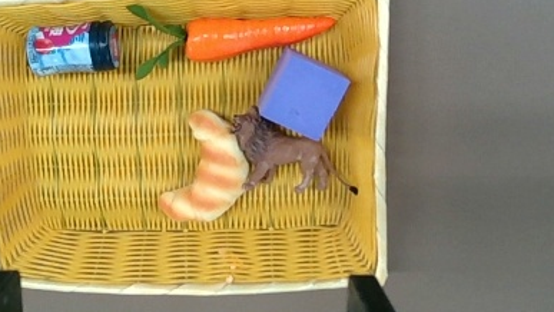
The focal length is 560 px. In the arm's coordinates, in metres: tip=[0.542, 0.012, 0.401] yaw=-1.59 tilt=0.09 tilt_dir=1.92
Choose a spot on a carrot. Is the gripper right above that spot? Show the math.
Carrot: pixel (209, 39)
Going straight down, the gripper lands at: (244, 86)
Error right in the picture ~ -0.031 m
Error up in the picture ~ 0.049 m
Picture right, in the arm's axes = (cos(yaw), sin(yaw)) = (cos(-1.59), sin(-1.59)) = (-0.019, -1.000)
Picture up, in the arm's axes = (-sin(yaw), cos(yaw)) = (1.000, -0.019)
Move = error right * picture right + error up * picture up = -0.031 * (-0.019, -1.000) + 0.049 * (1.000, -0.019) = (0.050, 0.030) m
Target = tip + move = (0.542, 0.012) + (0.050, 0.030) = (0.592, 0.042) m
Distance to move = sqrt(0.050**2 + 0.030**2) = 0.058 m
Lined up (within 0.02 m)? 0.058 >= 0.02, so no
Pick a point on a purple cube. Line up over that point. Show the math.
Purple cube: pixel (304, 90)
Going straight down, the gripper lands at: (244, 86)
Error right in the picture ~ 0.055 m
Error up in the picture ~ 0.005 m
Picture right, in the arm's axes = (cos(yaw), sin(yaw)) = (cos(-1.59), sin(-1.59)) = (-0.019, -1.000)
Picture up, in the arm's axes = (-sin(yaw), cos(yaw)) = (1.000, -0.019)
Move = error right * picture right + error up * picture up = 0.055 * (-0.019, -1.000) + 0.005 * (1.000, -0.019) = (0.004, -0.055) m
Target = tip + move = (0.542, 0.012) + (0.004, -0.055) = (0.546, -0.043) m
Distance to move = sqrt(0.004**2 + (-0.055)**2) = 0.055 m
Lined up before moving (within 0.02 m)? 0.055 >= 0.02, so no
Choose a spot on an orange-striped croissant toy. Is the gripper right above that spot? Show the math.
Orange-striped croissant toy: pixel (221, 175)
Going straight down, the gripper lands at: (244, 86)
Error right in the picture ~ -0.022 m
Error up in the picture ~ -0.082 m
Picture right, in the arm's axes = (cos(yaw), sin(yaw)) = (cos(-1.59), sin(-1.59)) = (-0.019, -1.000)
Picture up, in the arm's axes = (-sin(yaw), cos(yaw)) = (1.000, -0.019)
Move = error right * picture right + error up * picture up = -0.022 * (-0.019, -1.000) + (-0.082) * (1.000, -0.019) = (-0.082, 0.024) m
Target = tip + move = (0.542, 0.012) + (-0.082, 0.024) = (0.460, 0.036) m
Distance to move = sqrt((-0.082)**2 + 0.024**2) = 0.085 m
Lined up (within 0.02 m)? 0.085 >= 0.02, so no
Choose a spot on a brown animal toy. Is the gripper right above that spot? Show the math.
Brown animal toy: pixel (266, 146)
Going straight down, the gripper lands at: (244, 86)
Error right in the picture ~ 0.022 m
Error up in the picture ~ -0.054 m
Picture right, in the arm's axes = (cos(yaw), sin(yaw)) = (cos(-1.59), sin(-1.59)) = (-0.019, -1.000)
Picture up, in the arm's axes = (-sin(yaw), cos(yaw)) = (1.000, -0.019)
Move = error right * picture right + error up * picture up = 0.022 * (-0.019, -1.000) + (-0.054) * (1.000, -0.019) = (-0.054, -0.021) m
Target = tip + move = (0.542, 0.012) + (-0.054, -0.021) = (0.488, -0.009) m
Distance to move = sqrt((-0.054)**2 + (-0.021)**2) = 0.058 m
Lined up (within 0.02 m)? 0.058 >= 0.02, so no
